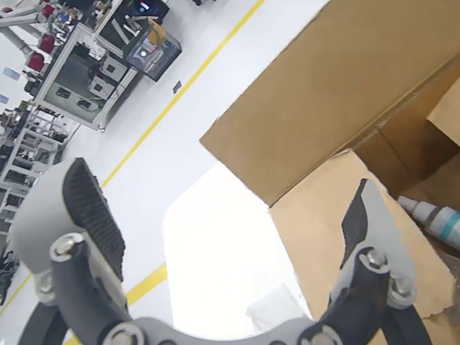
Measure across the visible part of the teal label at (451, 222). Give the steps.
Actual size: about 3.7 cm
Edges: (440, 239), (459, 212)
Size in pixels = sqrt((459 - 440)^2 + (239 - 212)^2) = 33 px
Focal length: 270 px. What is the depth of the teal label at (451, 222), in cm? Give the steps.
Distance from the camera = focal length * actual size / size in pixels = 270 * 3.7 / 33 = 30.3 cm
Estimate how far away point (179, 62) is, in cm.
268.1
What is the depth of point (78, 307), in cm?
6.8
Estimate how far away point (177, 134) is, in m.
2.153
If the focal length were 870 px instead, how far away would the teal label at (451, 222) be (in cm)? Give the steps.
Distance from the camera = focal length * actual size / size in pixels = 870 * 3.7 / 33 = 97.5 cm
